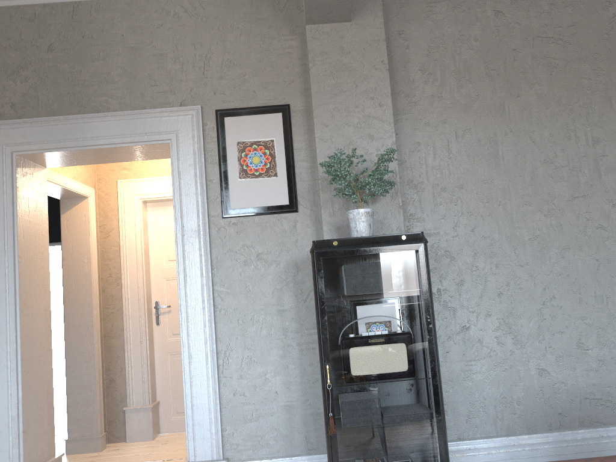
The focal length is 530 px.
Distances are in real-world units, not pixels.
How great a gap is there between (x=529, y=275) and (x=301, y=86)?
1.81m

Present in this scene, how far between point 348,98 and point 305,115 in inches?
12.9

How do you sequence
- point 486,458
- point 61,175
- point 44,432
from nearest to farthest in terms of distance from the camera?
point 486,458 → point 44,432 → point 61,175

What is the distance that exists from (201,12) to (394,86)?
130cm

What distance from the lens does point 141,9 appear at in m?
3.34

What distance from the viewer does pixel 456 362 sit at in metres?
3.15

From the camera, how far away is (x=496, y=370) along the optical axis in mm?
3148

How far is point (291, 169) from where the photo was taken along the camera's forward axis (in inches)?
128

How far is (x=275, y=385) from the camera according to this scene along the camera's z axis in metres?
3.12

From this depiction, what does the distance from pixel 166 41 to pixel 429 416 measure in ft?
8.75

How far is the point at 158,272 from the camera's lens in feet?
16.8

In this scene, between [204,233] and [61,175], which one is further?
[61,175]

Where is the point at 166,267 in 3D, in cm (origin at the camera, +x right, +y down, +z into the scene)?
(-158, 36, 514)

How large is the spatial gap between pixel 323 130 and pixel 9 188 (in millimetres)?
1916

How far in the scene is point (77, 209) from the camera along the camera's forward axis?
4760 mm

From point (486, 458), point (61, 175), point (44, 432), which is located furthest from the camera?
point (61, 175)

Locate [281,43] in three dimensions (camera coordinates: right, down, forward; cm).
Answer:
(-31, -118, 334)

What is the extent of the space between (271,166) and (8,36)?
183 cm

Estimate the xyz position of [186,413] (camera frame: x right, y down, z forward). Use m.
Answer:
(-0.83, 1.05, 3.08)

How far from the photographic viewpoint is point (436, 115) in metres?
3.30

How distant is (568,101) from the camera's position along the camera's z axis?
3.33 metres

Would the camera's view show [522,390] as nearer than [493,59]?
Yes

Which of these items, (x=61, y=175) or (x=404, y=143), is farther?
(x=61, y=175)
